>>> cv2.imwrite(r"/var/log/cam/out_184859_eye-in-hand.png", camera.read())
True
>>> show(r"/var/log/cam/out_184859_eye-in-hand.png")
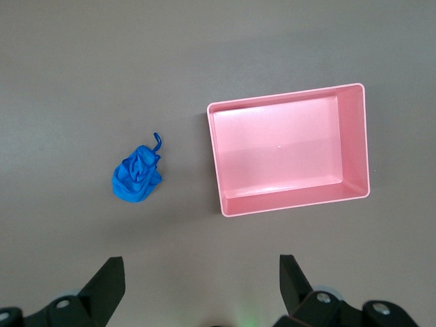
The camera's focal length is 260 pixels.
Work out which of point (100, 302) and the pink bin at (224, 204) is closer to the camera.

Point (100, 302) is closer.

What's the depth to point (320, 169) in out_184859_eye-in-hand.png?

Its depth is about 25.6 inches.

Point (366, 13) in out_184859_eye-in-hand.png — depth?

Roughly 23.4 inches.

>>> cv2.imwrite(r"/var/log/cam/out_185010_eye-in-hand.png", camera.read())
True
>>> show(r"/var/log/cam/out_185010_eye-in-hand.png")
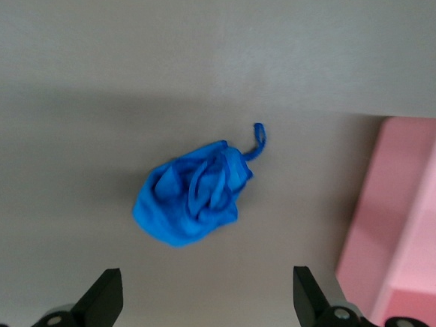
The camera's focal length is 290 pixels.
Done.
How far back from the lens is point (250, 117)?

12.3 inches from the camera.

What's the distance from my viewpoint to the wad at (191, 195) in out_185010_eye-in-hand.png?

Estimated at 11.5 inches.

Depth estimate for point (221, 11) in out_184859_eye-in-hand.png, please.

23.2 inches, roughly.

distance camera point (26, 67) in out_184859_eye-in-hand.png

Roughly 23.8 inches from the viewpoint.

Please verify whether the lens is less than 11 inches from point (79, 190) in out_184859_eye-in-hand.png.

no

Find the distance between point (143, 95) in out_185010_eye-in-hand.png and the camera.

That's 12.0 inches.

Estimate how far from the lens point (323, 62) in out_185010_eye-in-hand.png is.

11.7 inches or so.

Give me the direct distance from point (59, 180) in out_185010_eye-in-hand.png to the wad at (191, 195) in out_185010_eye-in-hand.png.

Roughly 6.2 inches.

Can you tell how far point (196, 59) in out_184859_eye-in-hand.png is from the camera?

Looks like 23.8 inches.

